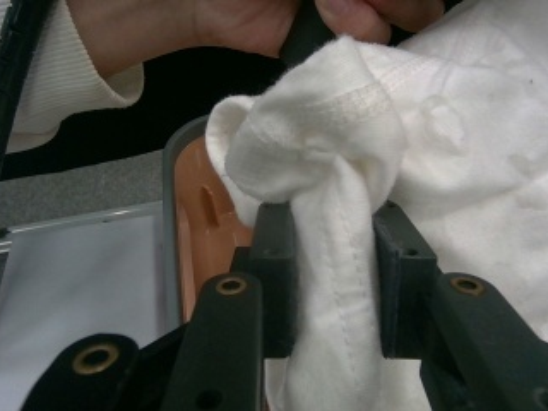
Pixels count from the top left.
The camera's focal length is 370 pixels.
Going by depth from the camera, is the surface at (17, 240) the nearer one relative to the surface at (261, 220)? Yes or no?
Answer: No.
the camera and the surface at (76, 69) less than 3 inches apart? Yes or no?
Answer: No.
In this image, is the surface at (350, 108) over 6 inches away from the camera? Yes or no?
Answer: No.
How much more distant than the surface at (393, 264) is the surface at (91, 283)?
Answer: 7.0 inches.
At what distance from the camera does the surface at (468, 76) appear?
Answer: 4.6 inches.
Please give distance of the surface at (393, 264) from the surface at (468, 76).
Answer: 3.1 inches.
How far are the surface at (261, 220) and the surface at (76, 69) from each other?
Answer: 4.1 inches.
